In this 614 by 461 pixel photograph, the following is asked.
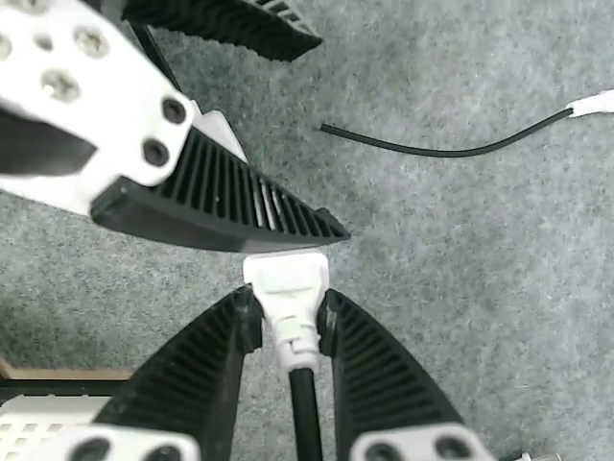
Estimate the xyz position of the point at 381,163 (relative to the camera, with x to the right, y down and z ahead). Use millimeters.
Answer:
(32, -33, 215)

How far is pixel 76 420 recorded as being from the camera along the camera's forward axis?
7.90 inches

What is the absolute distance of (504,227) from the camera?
0.763 ft

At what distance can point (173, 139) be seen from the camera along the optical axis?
0.087 metres

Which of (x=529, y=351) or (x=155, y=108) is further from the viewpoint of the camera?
(x=529, y=351)

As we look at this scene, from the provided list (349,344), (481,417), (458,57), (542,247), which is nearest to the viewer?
(349,344)

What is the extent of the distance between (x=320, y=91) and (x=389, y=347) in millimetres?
138

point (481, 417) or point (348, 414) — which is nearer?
point (348, 414)

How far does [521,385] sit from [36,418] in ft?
0.843

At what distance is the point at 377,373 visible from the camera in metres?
0.094

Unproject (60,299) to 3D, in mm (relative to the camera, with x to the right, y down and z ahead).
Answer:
(-121, 32, 205)

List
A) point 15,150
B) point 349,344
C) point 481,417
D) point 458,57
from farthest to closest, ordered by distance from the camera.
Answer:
1. point 481,417
2. point 458,57
3. point 349,344
4. point 15,150

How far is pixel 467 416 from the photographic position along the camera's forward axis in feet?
0.845

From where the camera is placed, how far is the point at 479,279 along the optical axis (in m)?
0.238

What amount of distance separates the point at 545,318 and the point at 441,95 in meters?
0.141

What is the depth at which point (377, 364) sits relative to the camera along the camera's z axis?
0.096 m

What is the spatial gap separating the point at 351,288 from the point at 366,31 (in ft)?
0.411

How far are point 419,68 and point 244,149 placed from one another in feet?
0.300

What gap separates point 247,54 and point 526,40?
5.32 inches

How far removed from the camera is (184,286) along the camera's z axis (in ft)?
0.701

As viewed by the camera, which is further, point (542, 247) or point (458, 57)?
point (542, 247)

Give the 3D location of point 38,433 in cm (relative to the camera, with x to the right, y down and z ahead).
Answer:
(-12.4, 9.1, 19.3)

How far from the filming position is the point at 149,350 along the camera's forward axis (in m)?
0.218
